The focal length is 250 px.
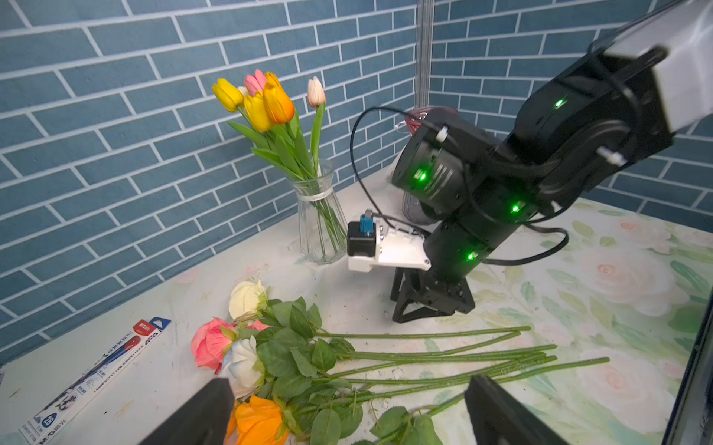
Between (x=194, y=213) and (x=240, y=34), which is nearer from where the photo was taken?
(x=240, y=34)

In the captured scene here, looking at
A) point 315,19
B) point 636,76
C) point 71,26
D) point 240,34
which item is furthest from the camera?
point 315,19

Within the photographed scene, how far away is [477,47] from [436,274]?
686 millimetres

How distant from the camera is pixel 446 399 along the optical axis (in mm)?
314

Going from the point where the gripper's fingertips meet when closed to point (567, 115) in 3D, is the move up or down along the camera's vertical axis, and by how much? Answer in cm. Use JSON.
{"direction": "up", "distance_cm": 13.1}

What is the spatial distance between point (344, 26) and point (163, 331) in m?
0.73

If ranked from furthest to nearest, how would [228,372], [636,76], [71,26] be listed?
[71,26] → [228,372] → [636,76]

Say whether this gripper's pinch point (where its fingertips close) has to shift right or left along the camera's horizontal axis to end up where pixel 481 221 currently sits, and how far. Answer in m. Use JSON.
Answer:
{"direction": "right", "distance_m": 0.119}

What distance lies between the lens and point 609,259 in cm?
44.1

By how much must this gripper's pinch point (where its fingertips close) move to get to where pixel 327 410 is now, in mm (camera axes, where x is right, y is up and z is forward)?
(-25, -139, 198)

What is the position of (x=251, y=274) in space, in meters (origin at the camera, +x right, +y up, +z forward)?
(-0.206, -0.071, 0.532)

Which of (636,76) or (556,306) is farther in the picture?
(556,306)

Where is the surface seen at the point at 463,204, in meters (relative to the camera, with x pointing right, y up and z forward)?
(0.104, 0.029, 0.225)

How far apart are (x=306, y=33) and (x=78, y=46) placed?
0.39 metres

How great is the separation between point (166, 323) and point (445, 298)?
493mm

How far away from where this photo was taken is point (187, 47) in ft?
1.46

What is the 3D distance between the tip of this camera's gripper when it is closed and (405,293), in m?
0.21

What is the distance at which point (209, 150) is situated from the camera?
1.740ft

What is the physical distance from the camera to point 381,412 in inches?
12.34

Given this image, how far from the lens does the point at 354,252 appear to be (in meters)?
0.27

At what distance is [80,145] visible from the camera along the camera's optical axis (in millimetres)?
411

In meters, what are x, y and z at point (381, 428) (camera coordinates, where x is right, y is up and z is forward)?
(0.039, -0.208, 0.292)

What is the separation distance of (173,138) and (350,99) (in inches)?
17.40

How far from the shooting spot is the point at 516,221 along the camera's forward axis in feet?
0.71

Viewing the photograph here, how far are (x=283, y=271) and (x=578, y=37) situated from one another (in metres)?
0.76

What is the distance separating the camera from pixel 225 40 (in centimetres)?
47.6
